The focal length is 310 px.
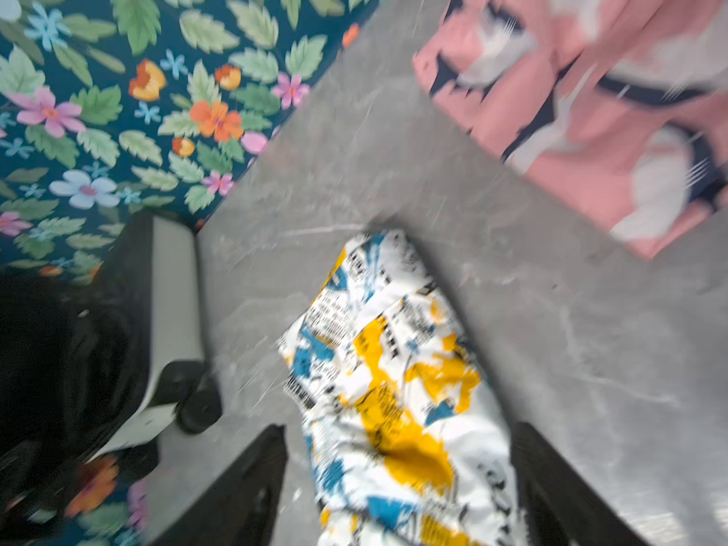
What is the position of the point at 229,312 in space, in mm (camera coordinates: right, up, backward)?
(-239, -66, -583)

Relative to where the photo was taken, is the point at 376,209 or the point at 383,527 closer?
the point at 383,527

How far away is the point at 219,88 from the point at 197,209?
0.269 m

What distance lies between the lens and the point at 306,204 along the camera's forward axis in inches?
18.75

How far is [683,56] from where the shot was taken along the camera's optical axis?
0.182 m

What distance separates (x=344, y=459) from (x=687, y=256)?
13.78 inches

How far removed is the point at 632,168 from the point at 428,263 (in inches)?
7.38

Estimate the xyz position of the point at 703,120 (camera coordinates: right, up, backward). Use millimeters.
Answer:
(222, 94, -173)

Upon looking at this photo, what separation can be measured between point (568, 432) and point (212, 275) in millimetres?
630

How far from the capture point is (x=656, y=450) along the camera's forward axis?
194 mm

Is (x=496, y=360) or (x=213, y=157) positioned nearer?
(x=496, y=360)

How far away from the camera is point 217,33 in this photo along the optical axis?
419 millimetres

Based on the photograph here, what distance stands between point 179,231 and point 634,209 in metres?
0.743

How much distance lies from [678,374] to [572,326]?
0.224ft

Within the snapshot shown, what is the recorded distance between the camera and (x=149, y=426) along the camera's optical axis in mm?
569

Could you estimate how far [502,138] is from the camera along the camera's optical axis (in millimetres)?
274

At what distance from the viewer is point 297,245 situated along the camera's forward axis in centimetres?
47.8

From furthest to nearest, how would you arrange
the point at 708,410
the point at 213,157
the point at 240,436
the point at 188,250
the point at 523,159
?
the point at 188,250
the point at 213,157
the point at 240,436
the point at 523,159
the point at 708,410

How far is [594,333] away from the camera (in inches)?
8.82

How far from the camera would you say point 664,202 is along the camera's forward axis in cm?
19.4

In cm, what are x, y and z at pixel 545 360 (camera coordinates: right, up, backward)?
(15.4, -6.9, -24.5)

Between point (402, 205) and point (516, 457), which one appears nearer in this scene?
point (516, 457)

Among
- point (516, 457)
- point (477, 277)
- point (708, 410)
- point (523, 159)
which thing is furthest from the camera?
point (477, 277)
